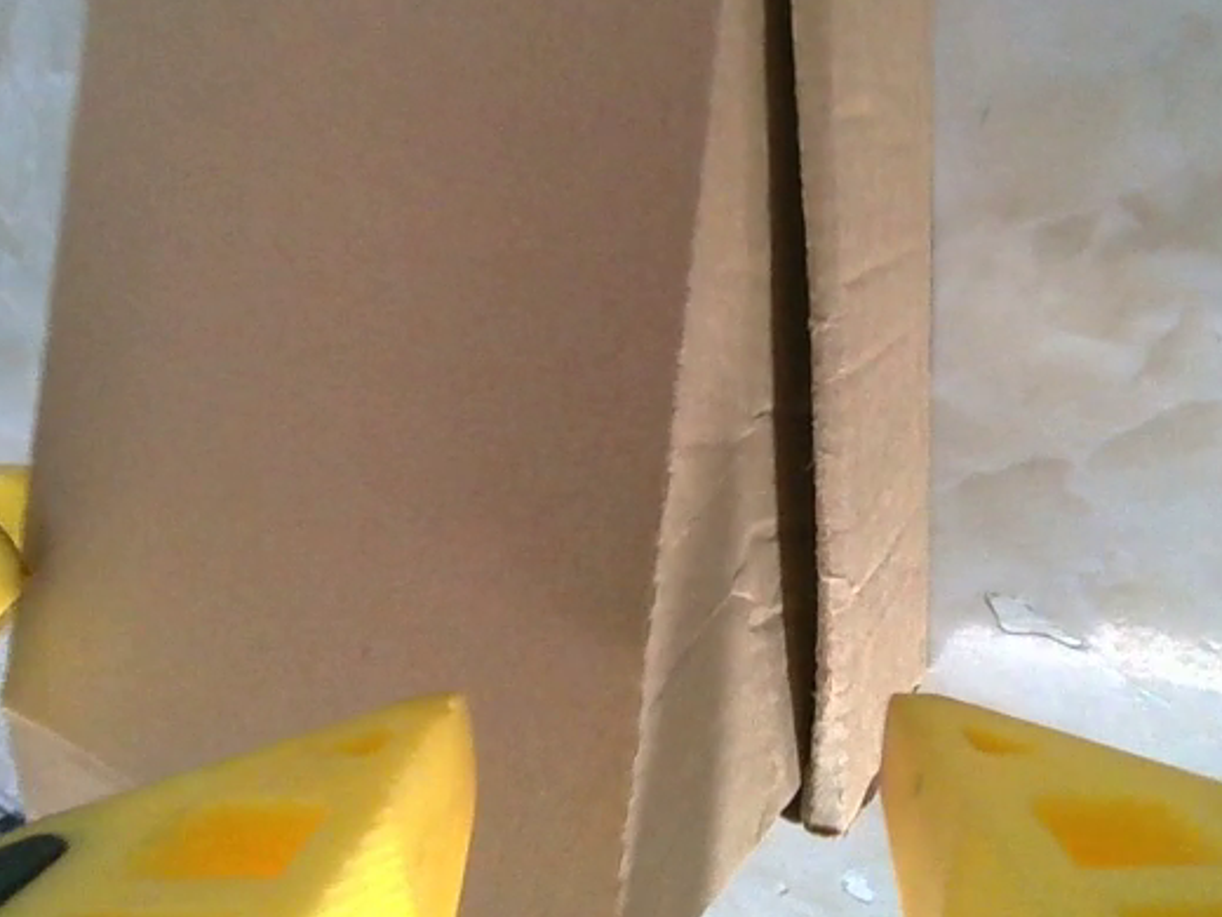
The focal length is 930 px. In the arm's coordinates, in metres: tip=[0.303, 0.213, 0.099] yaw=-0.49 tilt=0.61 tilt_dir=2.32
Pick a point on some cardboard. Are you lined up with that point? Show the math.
Cardboard: at (407, 403)
Where the gripper would land if lowered vertically: (860, 564)
Offset right in the image: about -0.055 m
Offset up in the image: about 0.024 m
Image right, in the arm's axes = (cos(yaw), sin(yaw)) = (cos(-0.49), sin(-0.49)) = (0.882, -0.471)
Image up, in the arm's axes = (-sin(yaw), cos(yaw)) = (0.471, 0.882)
Move = offset right * image right + offset up * image up = -0.055 * (0.882, -0.471) + 0.024 * (0.471, 0.882) = (-0.037, 0.047) m
Goal = tip + move = (0.303, 0.213) + (-0.037, 0.047) = (0.266, 0.260) m
Distance to move = sqrt((-0.037)^2 + 0.047^2) = 0.060 m
Lined up (within 0.02 m)? 0.060 >= 0.02, so no
